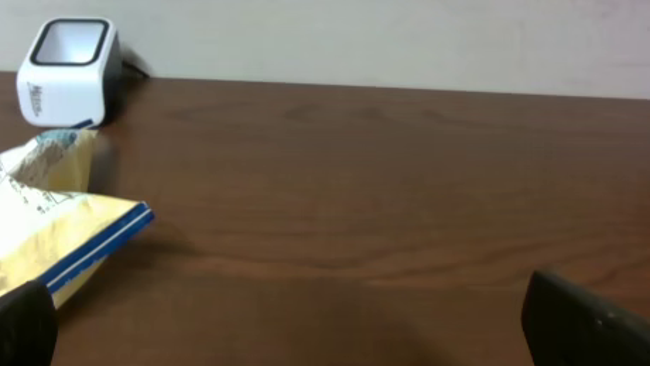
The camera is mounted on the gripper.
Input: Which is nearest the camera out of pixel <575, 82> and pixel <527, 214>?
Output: pixel <527, 214>
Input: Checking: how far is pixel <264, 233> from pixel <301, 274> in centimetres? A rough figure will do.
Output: approximately 5 cm
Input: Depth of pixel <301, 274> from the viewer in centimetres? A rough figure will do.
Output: approximately 33 cm
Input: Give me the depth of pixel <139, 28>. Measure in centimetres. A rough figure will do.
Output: approximately 55 cm
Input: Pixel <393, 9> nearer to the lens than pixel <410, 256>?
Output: no
